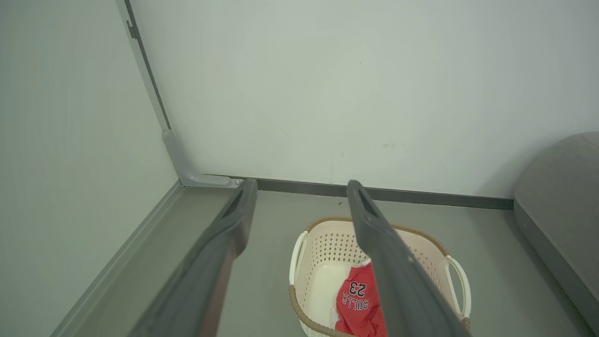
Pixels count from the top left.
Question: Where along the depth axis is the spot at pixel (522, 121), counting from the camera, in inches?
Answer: 22 inches

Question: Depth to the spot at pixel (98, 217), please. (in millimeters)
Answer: 494 millimeters

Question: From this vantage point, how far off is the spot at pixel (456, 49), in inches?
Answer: 19 inches

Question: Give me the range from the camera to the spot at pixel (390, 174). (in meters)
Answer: 0.72 meters

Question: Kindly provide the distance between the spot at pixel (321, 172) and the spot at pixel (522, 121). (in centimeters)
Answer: 55 centimeters

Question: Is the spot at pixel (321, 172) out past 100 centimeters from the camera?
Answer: No

